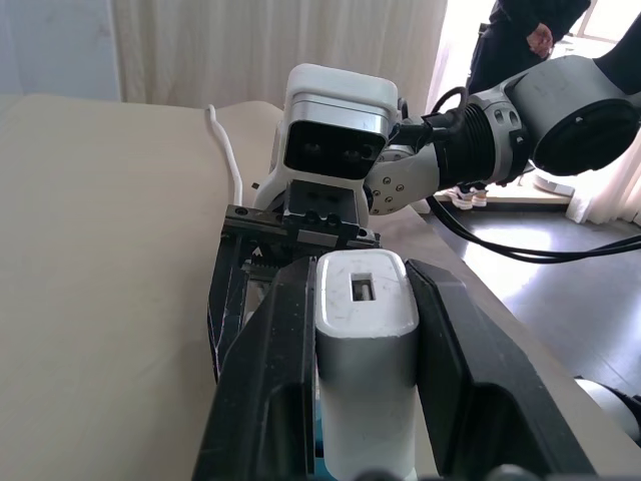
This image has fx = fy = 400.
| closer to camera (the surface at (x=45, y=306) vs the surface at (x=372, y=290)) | The surface at (x=372, y=290). |
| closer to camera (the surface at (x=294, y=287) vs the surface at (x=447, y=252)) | The surface at (x=294, y=287). |
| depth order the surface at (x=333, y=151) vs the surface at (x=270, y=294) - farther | The surface at (x=333, y=151). |
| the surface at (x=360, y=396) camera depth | 84 mm. |
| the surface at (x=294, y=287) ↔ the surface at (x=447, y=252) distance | 250 mm. |
